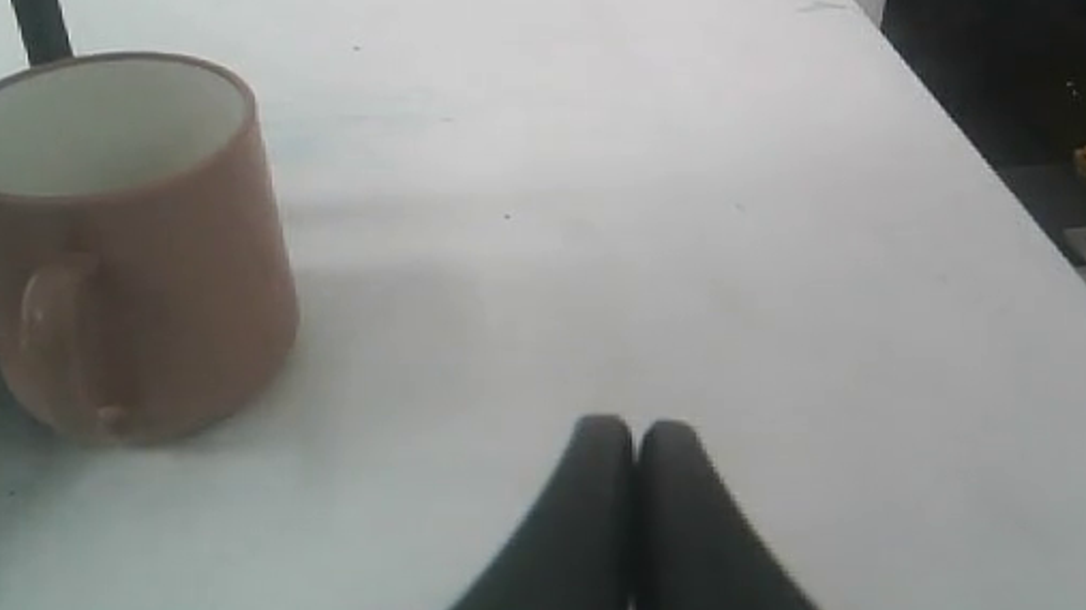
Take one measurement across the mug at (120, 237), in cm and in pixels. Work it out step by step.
True size ≈ 12.2 cm
Edge pixels: (82, 58), (164, 441)
Apparent size = √((164 - 82)² + (441 - 58)²) = 392 px
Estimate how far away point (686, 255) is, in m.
0.427
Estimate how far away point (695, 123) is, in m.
0.517
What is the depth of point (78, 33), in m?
0.558
